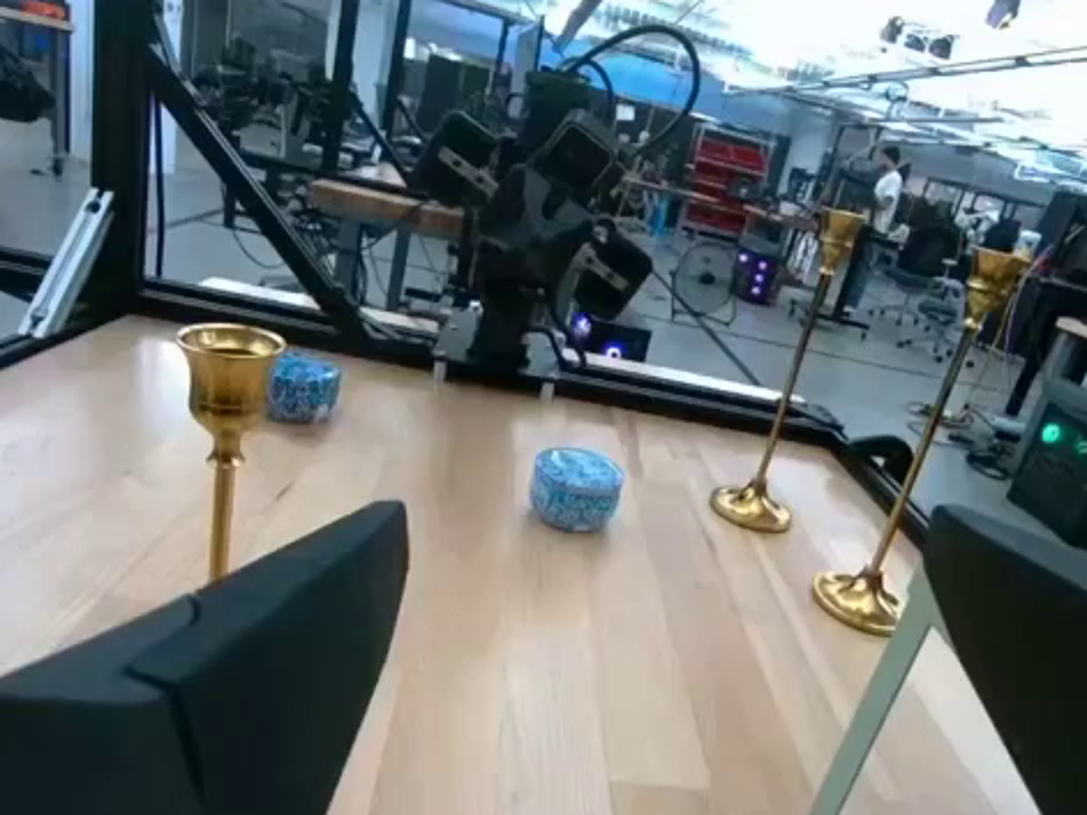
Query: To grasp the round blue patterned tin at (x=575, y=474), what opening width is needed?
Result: roughly 5.9 cm
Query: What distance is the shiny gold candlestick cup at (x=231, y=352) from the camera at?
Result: 24.1 cm from the camera.
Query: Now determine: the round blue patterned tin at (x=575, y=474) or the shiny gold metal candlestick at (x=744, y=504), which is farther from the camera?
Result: The shiny gold metal candlestick.
